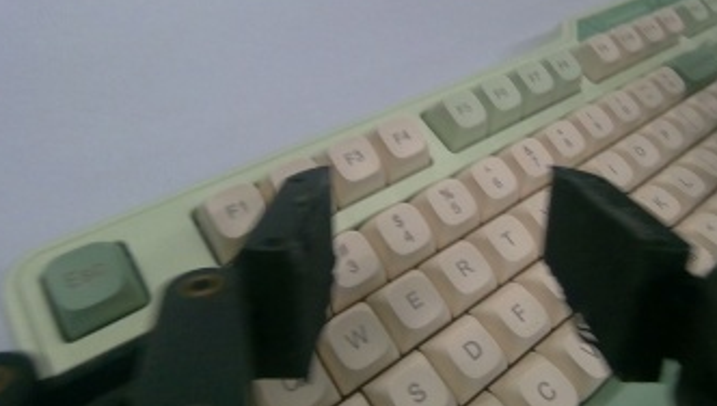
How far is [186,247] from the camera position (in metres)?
0.131

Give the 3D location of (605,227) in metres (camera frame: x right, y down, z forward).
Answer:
(0.042, 0.004, 0.076)

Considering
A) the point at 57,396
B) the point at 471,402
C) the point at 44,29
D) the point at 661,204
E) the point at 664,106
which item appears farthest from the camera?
the point at 44,29

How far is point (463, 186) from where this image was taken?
0.479 feet

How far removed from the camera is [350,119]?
0.208 metres

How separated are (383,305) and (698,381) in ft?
0.248

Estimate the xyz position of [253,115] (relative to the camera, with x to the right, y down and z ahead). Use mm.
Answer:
(-44, -37, 202)

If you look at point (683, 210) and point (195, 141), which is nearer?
point (683, 210)

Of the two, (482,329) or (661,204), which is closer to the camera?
(482,329)

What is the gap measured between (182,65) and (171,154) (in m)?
0.052

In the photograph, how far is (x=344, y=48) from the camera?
0.236m

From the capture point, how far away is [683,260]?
0.065 meters

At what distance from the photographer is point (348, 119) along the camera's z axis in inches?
8.18

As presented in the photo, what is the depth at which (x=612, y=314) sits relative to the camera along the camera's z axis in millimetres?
74

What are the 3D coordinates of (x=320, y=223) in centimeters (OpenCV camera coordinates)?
(-0.7, 0.4, 9.1)

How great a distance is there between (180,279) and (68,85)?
165 mm

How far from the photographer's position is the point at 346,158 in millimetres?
143

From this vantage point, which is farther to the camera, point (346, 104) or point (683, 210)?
point (346, 104)

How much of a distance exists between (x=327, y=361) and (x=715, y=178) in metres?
0.163

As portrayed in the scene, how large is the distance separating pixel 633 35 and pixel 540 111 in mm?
71

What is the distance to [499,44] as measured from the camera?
0.256 m

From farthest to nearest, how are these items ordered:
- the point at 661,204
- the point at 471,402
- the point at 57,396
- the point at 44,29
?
the point at 44,29 > the point at 661,204 > the point at 471,402 > the point at 57,396

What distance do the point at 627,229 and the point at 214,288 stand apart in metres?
0.064
